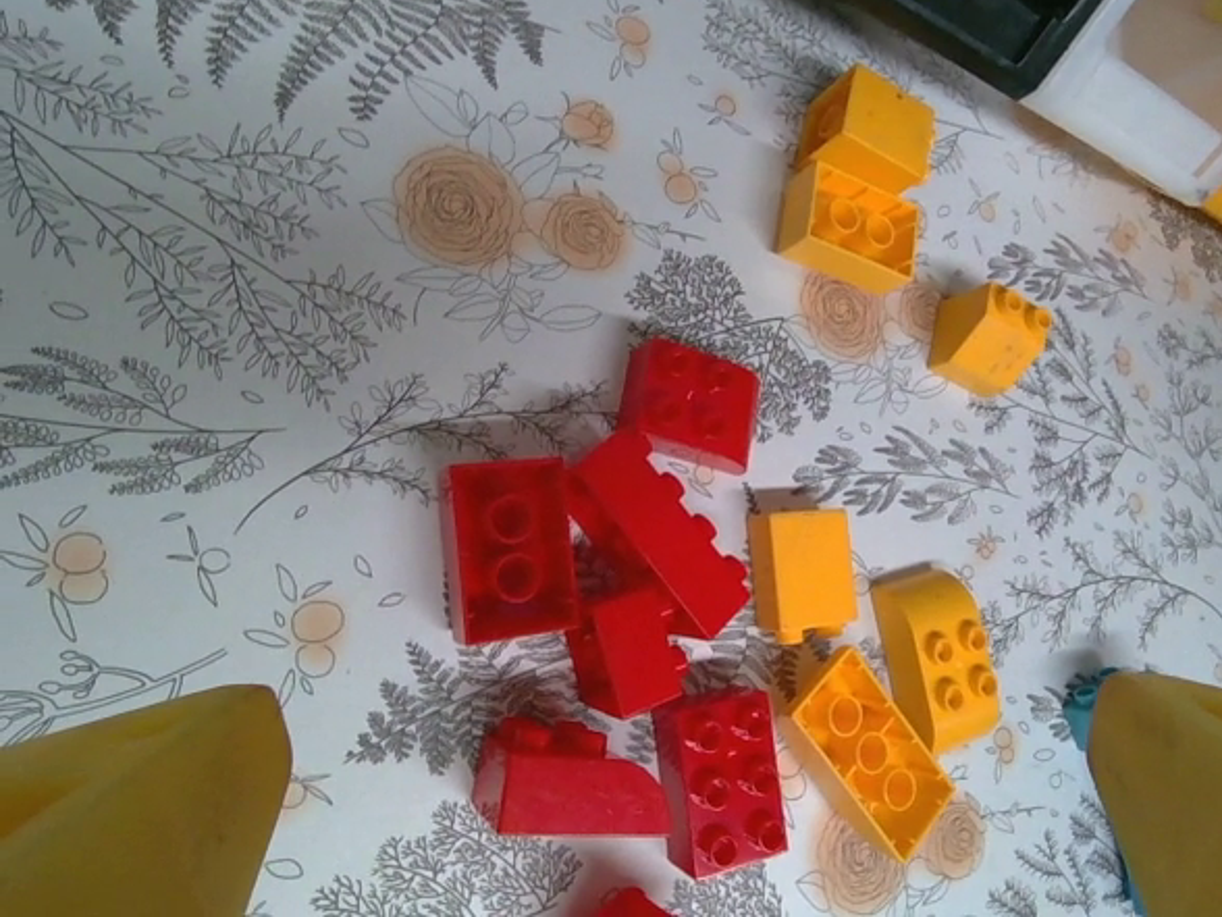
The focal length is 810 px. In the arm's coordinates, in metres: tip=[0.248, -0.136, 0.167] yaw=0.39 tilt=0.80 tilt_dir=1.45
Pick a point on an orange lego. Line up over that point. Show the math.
Orange lego: at (853, 739)
Going straight down, the gripper lands at: (441, 654)
Offset right in the image ≈ 0.128 m
Offset up in the image ≈ -0.031 m
Image right, in the arm's axes = (cos(yaw), sin(yaw)) = (cos(0.39), sin(0.39)) = (0.925, 0.380)
Image up, in the arm's axes = (-sin(yaw), cos(yaw)) = (-0.380, 0.925)
Move = offset right * image right + offset up * image up = 0.128 * (0.925, 0.380) + (-0.031) * (-0.380, 0.925) = (0.130, 0.020) m
Target = tip + move = (0.248, -0.136) + (0.130, 0.020) = (0.378, -0.116) m
Length of the move = sqrt(0.130^2 + 0.020^2) = 0.132 m
Lined up to begin with (within 0.02 m)? 0.132 >= 0.02, so no
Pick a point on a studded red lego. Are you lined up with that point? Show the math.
Studded red lego: at (713, 739)
Going straight down, the gripper lands at: (441, 654)
Offset right in the image ≈ 0.076 m
Offset up in the image ≈ -0.027 m
Image right, in the arm's axes = (cos(yaw), sin(yaw)) = (cos(0.39), sin(0.39)) = (0.925, 0.380)
Image up, in the arm's axes = (-sin(yaw), cos(yaw)) = (-0.380, 0.925)
Move = offset right * image right + offset up * image up = 0.076 * (0.925, 0.380) + (-0.027) * (-0.380, 0.925) = (0.081, 0.004) m
Target = tip + move = (0.248, -0.136) + (0.081, 0.004) = (0.329, -0.132) m
Length of the move = sqrt(0.081^2 + 0.004^2) = 0.081 m
Lined up (within 0.02 m)? 0.081 >= 0.02, so no
